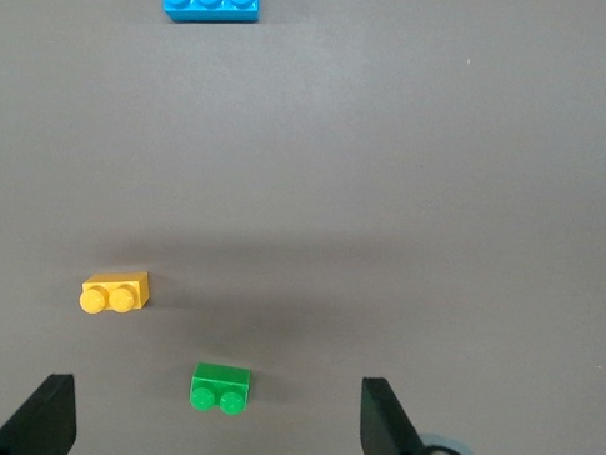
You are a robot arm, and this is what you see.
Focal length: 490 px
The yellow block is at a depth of 50.3 cm.
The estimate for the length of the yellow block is 7.0 cm.
